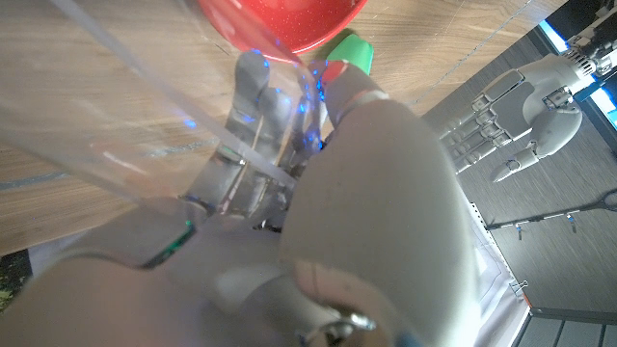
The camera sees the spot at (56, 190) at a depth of 13.0 inches.
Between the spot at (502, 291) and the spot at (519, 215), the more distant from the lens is the spot at (519, 215).
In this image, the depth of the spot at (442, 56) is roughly 20.6 inches.
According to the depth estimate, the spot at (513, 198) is 64.1 inches from the camera.
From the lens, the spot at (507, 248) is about 69.3 inches away.
